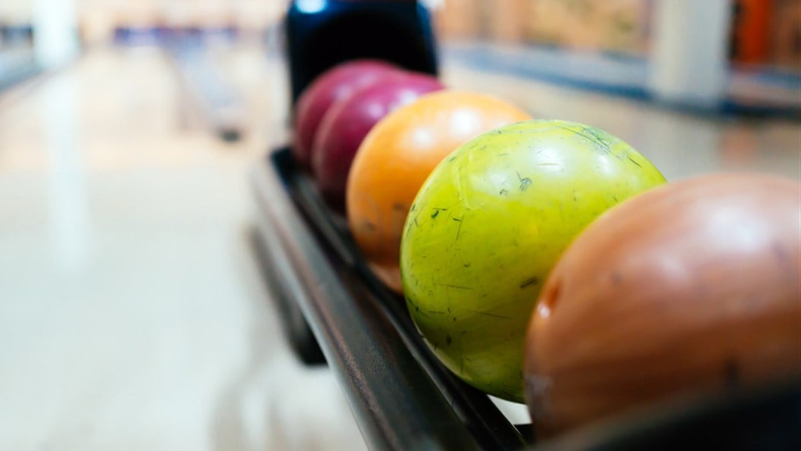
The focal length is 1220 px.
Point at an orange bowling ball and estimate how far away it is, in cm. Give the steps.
Location: (410, 166)
Opposite edges: (356, 240), (466, 91)
Size in pixels = sqrt((466 - 356)^2 + (240 - 91)^2) = 185 px
Actual size: about 20.1 cm
Distance = focal length * actual size / size in pixels = 1220 * 20.1 / 185 = 132.6 cm
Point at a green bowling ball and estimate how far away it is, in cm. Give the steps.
Location: (506, 237)
Opposite edges: (430, 346), (580, 126)
Size in pixels = sqrt((580 - 430)^2 + (346 - 126)^2) = 266 px
Actual size: about 23.2 cm
Distance = focal length * actual size / size in pixels = 1220 * 23.2 / 266 = 106.4 cm
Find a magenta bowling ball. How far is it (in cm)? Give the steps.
Location: (357, 126)
Opposite edges: (316, 179), (406, 73)
Size in pixels = sqrt((406 - 316)^2 + (179 - 73)^2) = 139 px
Actual size: about 18.1 cm
Distance = focal length * actual size / size in pixels = 1220 * 18.1 / 139 = 158.9 cm
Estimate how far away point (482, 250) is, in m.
1.05
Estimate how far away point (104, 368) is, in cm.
148.2
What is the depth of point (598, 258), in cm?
90.6
